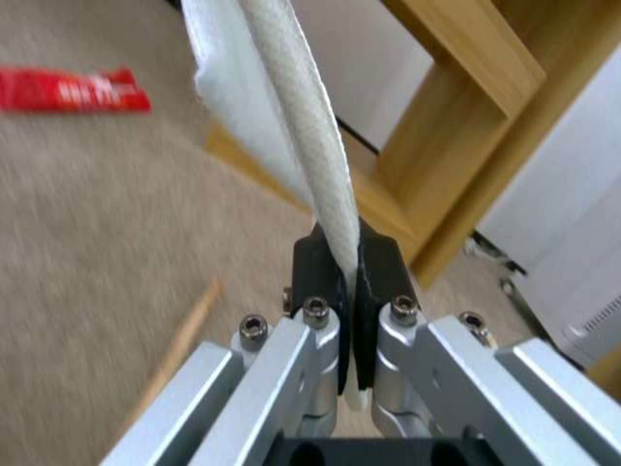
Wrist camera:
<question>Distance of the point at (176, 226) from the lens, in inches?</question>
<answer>19.4 inches</answer>
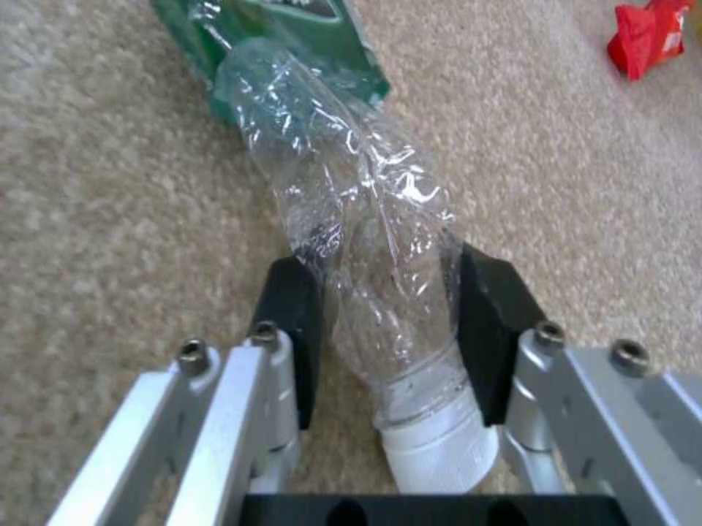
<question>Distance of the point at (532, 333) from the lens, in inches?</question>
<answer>3.3 inches</answer>
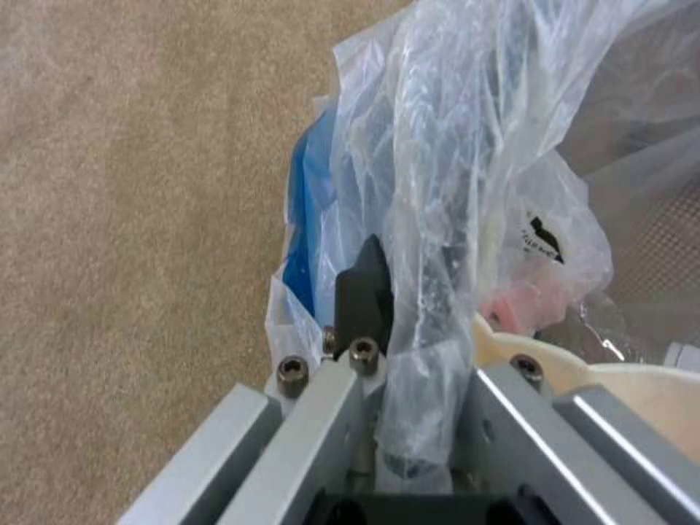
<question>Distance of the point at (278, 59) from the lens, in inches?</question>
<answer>18.7 inches</answer>
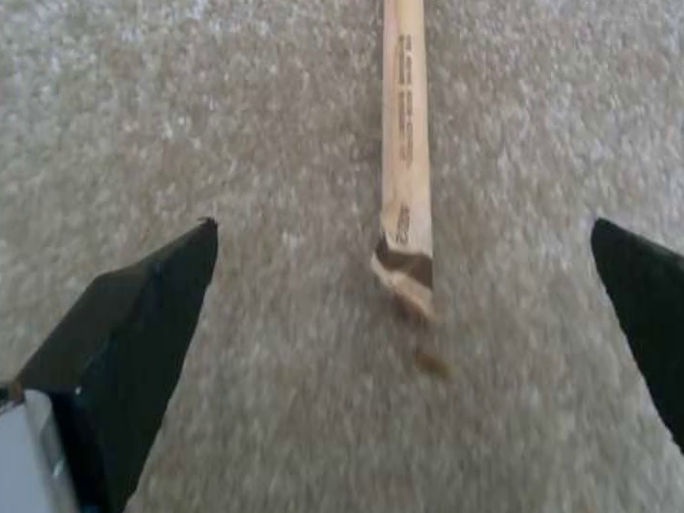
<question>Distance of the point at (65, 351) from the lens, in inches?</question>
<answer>3.1 inches</answer>
